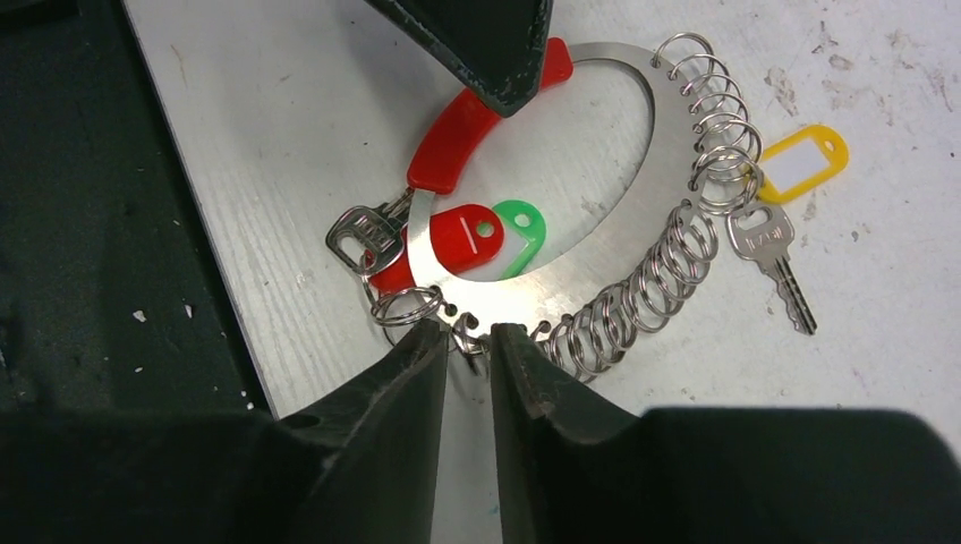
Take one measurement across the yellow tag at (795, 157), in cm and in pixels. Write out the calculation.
Actual size ≈ 2.2 cm
Endpoints: (785, 139), (812, 188)
Size in the image = √((812 - 785)² + (188 - 139)²) = 56 px
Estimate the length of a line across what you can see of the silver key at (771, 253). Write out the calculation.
Actual size ≈ 5.4 cm
Endpoints: (747, 205), (812, 335)
Size in the image = √((812 - 747)² + (335 - 205)²) = 145 px
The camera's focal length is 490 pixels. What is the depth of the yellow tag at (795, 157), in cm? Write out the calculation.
Distance from the camera = focal length × actual size / size in the image = 490 × 2.2 / 56 = 19.2 cm
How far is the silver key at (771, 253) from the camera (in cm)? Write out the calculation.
Distance from the camera = focal length × actual size / size in the image = 490 × 5.4 / 145 = 18.2 cm
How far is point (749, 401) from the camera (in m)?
0.173
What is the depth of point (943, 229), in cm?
19.6
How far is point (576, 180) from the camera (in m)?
0.182
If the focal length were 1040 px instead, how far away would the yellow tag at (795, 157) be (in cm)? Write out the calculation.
Distance from the camera = focal length × actual size / size in the image = 1040 × 2.2 / 56 = 40.9 cm
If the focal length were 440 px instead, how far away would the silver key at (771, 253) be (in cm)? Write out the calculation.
Distance from the camera = focal length × actual size / size in the image = 440 × 5.4 / 145 = 16.4 cm
